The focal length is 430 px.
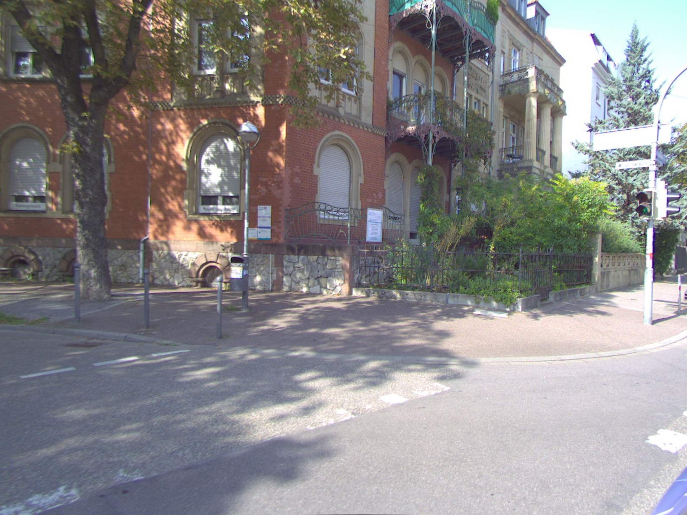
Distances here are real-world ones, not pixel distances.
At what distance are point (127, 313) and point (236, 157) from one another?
5.65m

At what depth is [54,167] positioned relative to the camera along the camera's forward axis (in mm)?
13654

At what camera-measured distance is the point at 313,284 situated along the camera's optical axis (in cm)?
1161

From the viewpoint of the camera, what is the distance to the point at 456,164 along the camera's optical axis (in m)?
18.1

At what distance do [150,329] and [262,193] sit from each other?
229 inches

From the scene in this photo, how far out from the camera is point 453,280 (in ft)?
35.6

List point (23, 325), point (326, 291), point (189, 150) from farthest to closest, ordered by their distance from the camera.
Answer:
point (189, 150) > point (326, 291) > point (23, 325)

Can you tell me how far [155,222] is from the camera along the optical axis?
13.0m

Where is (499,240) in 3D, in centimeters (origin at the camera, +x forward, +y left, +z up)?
(1481, -549, 57)

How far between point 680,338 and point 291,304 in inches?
297

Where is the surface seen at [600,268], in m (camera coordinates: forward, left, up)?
(14.19, -8.79, -0.35)

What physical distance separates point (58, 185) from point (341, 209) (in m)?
8.86

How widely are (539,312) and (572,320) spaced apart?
798 millimetres

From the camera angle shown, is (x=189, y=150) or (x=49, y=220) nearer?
(x=189, y=150)

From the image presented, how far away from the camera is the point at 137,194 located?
1329cm

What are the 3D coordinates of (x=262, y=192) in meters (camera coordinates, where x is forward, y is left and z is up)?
(12.10, 2.27, 1.77)

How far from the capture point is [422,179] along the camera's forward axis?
1384 centimetres

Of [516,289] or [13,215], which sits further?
[13,215]

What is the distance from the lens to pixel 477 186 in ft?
49.3

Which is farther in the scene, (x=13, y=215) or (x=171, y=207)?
(x=13, y=215)

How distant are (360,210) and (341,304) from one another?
2.89 meters

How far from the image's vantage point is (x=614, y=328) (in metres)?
8.14

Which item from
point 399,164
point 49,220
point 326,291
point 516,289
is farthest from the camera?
point 399,164
